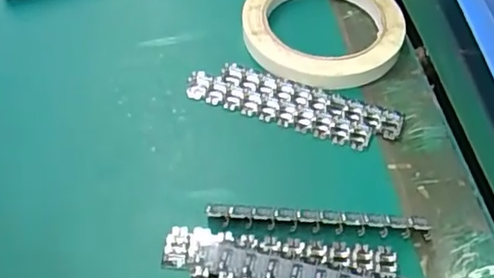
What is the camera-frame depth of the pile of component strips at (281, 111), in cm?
35.1
